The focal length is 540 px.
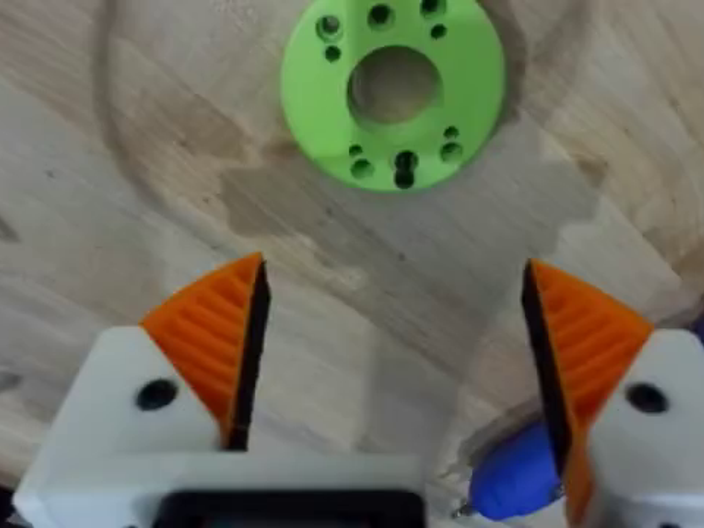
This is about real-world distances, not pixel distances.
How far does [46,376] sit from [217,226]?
15.0cm

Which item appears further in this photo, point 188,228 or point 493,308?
point 493,308

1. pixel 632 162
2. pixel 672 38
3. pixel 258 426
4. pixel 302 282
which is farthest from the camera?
pixel 258 426

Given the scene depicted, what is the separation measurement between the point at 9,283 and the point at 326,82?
0.20 metres

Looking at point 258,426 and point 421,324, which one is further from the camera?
point 258,426

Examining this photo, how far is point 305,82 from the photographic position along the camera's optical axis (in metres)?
0.21

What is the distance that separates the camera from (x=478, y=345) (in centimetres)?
31.2

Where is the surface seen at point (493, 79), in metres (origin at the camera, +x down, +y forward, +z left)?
(-0.072, 0.204, -0.055)

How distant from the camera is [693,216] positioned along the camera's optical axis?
0.860 ft

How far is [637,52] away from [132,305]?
10.67 inches

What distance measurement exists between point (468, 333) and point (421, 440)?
0.330ft

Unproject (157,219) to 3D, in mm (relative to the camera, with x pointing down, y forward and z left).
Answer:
(-21, 262, 92)

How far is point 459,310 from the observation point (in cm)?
29.6

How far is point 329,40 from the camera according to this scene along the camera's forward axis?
0.20 meters

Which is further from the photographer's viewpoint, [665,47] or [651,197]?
[651,197]

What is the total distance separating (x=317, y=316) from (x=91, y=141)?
0.449 ft

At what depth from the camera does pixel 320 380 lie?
0.33 metres

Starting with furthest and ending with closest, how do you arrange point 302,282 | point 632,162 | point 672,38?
point 302,282 > point 632,162 > point 672,38

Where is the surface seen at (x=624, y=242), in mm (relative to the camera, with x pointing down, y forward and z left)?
(-11, 271, -142)

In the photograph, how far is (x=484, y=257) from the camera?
0.28 meters

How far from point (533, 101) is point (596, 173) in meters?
0.05

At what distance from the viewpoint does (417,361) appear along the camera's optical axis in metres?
0.32

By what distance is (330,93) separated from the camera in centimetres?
20.8
